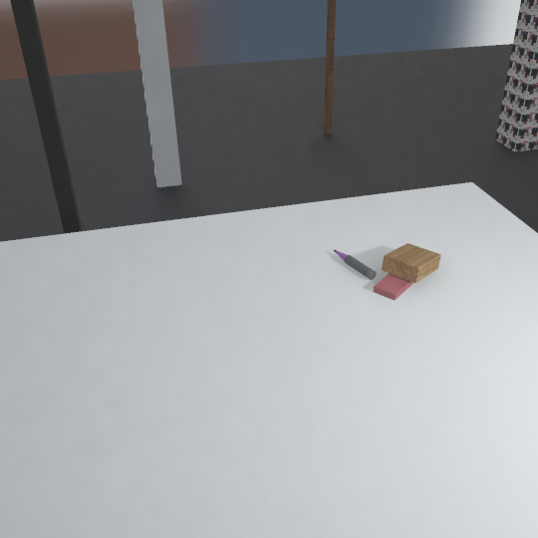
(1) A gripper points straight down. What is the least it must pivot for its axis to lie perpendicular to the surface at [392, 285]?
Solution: approx. 0 deg
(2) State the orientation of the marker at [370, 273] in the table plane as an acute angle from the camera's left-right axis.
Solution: approx. 56 deg
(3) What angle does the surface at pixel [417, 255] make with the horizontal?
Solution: approx. 10 deg
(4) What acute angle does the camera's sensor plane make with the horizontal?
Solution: approx. 58 deg
